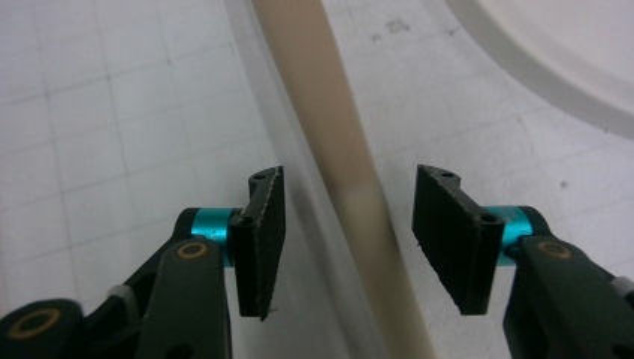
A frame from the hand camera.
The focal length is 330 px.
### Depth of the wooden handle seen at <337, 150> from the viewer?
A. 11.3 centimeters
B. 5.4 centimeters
A

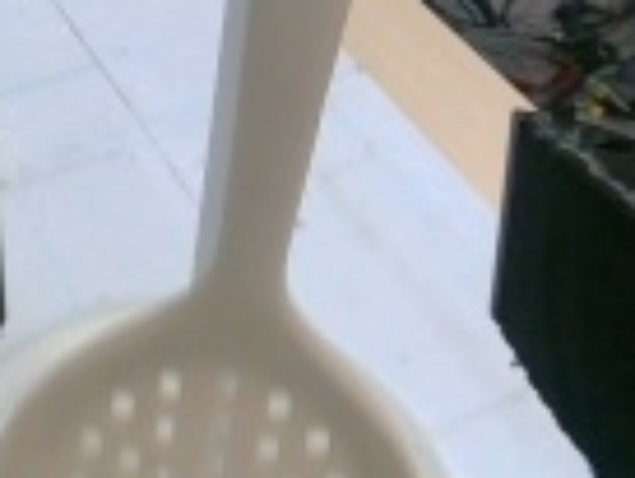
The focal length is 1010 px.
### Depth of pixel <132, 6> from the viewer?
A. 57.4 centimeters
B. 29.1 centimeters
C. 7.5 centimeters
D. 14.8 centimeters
A

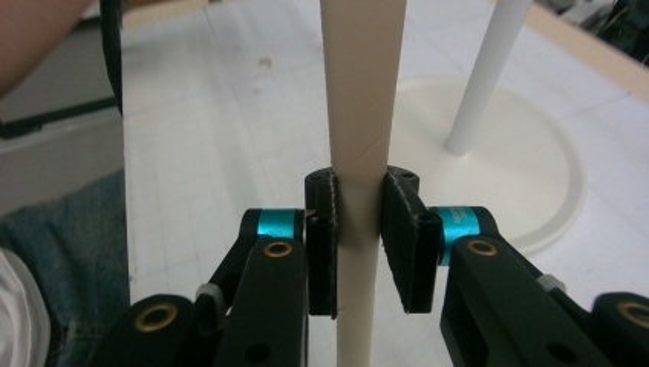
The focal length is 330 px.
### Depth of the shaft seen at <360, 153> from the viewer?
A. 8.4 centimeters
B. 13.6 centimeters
A

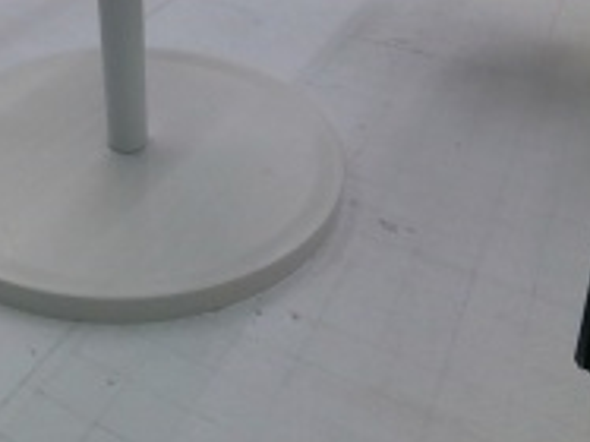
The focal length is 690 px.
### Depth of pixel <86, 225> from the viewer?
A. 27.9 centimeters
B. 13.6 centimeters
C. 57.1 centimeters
A

